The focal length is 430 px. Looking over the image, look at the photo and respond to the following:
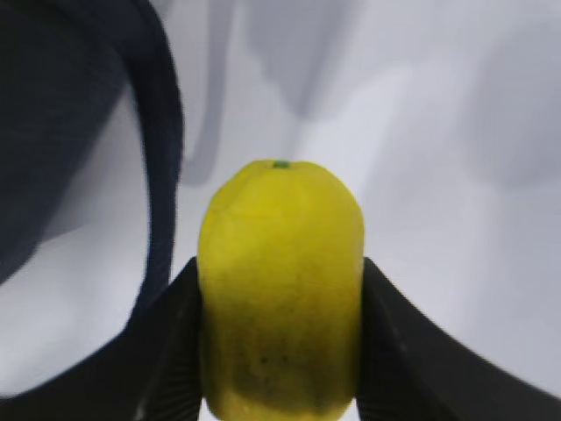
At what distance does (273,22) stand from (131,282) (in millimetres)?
156

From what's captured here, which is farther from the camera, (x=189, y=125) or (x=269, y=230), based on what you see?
(x=189, y=125)

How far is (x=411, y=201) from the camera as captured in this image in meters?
0.217

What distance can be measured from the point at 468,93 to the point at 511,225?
0.225 ft

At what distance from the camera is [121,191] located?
231 millimetres

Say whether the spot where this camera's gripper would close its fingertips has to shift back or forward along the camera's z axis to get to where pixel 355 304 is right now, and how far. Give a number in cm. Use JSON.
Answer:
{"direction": "back", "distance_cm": 2.4}

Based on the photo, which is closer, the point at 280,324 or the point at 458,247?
the point at 280,324

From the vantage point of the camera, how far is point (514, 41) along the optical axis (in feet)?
0.674

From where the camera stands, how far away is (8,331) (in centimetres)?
25.0

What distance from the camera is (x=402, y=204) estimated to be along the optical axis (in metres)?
0.218

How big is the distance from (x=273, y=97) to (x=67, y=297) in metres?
0.158

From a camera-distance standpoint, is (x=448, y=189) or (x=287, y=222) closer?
(x=287, y=222)

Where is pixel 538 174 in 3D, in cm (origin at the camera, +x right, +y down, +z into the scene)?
(12.4, -1.0, 21.1)

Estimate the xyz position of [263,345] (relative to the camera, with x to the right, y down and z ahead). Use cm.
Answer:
(-0.4, 3.1, 8.9)

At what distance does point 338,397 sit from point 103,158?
0.185m

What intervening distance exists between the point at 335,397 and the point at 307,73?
0.532 ft

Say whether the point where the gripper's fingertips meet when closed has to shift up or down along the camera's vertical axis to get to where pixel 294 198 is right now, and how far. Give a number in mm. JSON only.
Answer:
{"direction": "up", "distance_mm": 25}

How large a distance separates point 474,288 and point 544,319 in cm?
3.8

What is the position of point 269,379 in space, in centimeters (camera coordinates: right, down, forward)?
(-0.3, 3.8, 8.9)

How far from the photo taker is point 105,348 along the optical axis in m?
0.076

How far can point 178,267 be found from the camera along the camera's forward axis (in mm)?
232

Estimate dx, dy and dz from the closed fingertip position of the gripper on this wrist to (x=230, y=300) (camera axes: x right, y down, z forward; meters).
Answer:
(-0.010, -0.003, -0.031)

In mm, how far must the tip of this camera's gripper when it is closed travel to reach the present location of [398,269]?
118

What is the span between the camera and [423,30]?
0.209 meters

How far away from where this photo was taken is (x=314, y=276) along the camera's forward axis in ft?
0.291
